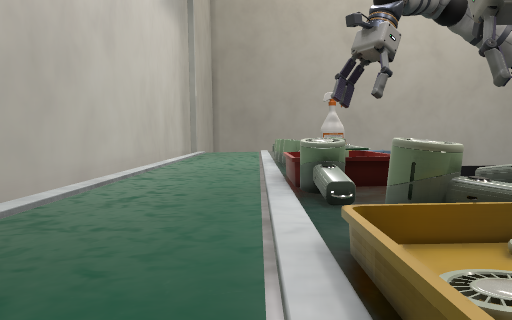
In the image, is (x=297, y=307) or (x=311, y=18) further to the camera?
(x=311, y=18)

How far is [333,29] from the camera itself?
3750 mm

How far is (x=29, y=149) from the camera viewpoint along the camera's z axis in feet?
2.46

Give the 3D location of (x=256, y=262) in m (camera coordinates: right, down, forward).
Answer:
(0.000, 0.064, 0.291)

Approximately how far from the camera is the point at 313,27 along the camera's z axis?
375.0 cm

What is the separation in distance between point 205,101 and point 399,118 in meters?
1.61

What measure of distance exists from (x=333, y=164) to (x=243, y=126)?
3200 mm

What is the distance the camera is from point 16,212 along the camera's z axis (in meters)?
0.52

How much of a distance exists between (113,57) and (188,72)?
4.327 feet

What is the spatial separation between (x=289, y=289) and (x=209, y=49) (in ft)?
11.66

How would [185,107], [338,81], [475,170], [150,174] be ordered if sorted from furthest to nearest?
[185,107], [150,174], [338,81], [475,170]

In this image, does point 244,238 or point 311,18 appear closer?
point 244,238

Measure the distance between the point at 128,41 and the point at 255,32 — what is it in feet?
8.32

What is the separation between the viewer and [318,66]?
12.354 feet

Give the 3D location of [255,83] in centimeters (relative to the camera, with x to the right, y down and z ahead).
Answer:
(-0.4, -62.2, 377.5)

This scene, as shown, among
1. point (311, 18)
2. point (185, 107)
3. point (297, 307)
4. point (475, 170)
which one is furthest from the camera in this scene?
point (311, 18)

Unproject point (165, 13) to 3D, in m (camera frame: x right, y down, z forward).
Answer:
(-0.369, -0.598, 1.895)

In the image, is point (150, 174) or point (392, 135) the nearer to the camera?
point (150, 174)

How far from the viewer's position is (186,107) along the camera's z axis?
94.81 inches

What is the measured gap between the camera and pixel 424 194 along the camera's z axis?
1.312ft

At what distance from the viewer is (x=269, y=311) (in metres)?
0.21

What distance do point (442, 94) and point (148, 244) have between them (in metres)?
3.83

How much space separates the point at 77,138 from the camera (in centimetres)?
95.0
